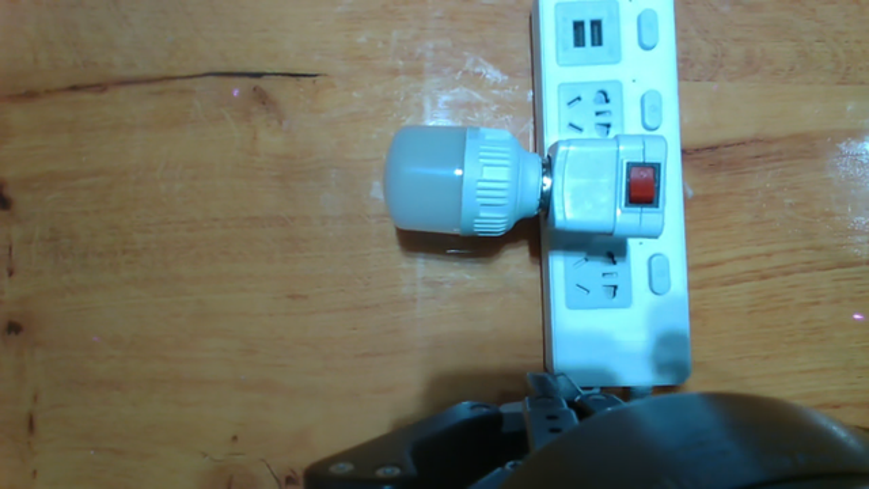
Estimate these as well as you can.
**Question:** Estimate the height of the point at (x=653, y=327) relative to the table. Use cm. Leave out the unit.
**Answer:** 3.3

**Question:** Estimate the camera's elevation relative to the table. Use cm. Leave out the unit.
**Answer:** 34.8

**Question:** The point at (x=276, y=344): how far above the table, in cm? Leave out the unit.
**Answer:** 0.0

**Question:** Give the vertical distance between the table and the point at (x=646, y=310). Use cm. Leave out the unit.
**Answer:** 3.3

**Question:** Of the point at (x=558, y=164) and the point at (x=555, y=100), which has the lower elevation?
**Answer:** point at (x=555, y=100)

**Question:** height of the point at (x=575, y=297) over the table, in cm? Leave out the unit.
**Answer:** 3.2

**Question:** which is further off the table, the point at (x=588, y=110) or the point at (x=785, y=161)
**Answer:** point at (x=588, y=110)

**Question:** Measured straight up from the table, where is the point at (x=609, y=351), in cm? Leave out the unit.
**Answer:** 3.2

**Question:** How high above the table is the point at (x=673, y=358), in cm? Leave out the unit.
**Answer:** 3.3

